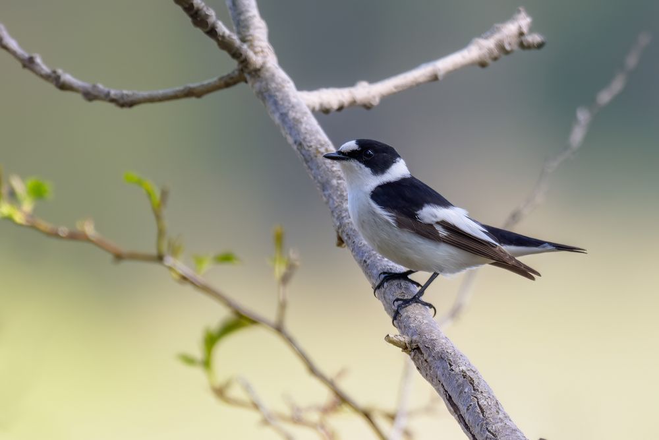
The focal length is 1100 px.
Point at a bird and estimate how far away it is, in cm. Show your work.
Position in the image: (422, 222)
Opposite edges: (323, 155), (534, 278)
Span in pixels = sqrt((534 - 323)^2 + (278 - 155)^2) = 244 px
True span: about 11.3 cm
Distance = focal length * true span / span in pixels = 1100 * 11.3 / 244 = 50.9 cm
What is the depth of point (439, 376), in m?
0.372
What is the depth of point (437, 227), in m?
0.506
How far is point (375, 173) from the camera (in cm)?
53.6
